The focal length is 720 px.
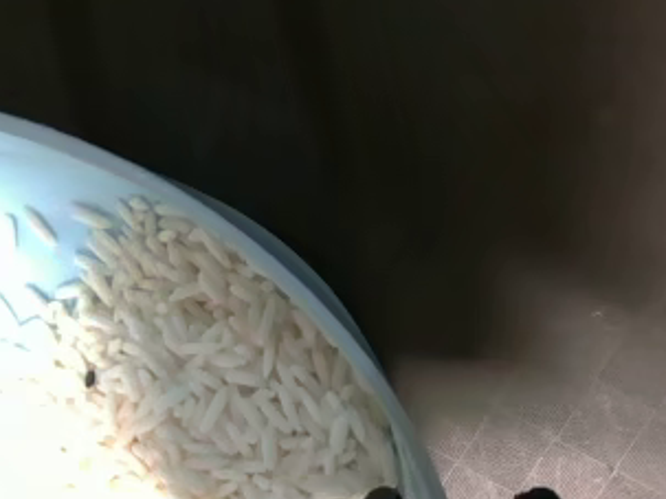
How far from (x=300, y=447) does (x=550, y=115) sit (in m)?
0.066

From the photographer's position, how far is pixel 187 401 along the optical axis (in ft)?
0.390

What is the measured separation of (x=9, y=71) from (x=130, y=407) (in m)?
0.055

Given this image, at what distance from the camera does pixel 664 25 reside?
0.103 meters

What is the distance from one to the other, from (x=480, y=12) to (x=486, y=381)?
0.059 m

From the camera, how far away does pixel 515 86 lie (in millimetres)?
108

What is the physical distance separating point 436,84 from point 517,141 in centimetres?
1.5

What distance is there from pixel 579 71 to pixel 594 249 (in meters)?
0.028

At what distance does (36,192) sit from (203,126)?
0.027 metres

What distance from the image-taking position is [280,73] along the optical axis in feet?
0.371

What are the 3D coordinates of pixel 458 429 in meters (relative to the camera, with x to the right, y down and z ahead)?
(0.022, 0.031, 0.120)

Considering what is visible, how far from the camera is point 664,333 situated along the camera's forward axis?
0.112 m

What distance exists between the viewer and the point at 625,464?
0.118 m

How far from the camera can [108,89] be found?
11.7 cm

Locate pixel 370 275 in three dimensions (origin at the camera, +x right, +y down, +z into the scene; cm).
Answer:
(0.6, 0.4, 11.7)

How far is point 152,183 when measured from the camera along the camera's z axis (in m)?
0.114

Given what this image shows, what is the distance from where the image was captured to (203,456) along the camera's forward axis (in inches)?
4.73

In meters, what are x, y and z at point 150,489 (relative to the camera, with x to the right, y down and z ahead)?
(-0.030, 0.040, 0.123)
